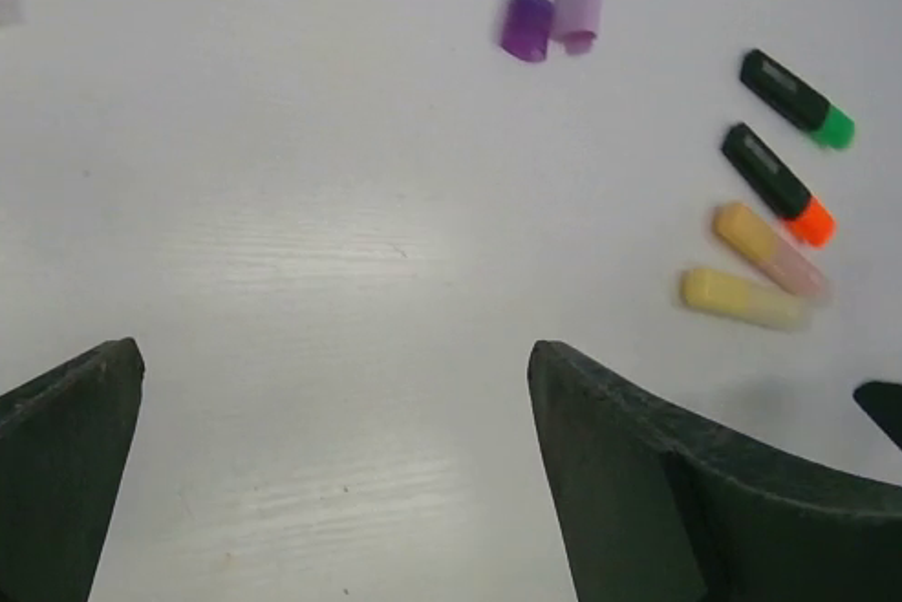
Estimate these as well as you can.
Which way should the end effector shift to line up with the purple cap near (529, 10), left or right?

That's right.

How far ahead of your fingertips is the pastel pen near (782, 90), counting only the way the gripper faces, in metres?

Approx. 0.307 m.

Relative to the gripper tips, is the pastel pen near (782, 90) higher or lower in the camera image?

In the camera image, the pastel pen near (782, 90) appears higher than the gripper tips.

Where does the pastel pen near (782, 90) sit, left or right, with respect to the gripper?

Right, judging by the image.

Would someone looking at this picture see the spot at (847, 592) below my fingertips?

Yes.

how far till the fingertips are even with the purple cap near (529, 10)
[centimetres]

It's 25.8 cm.

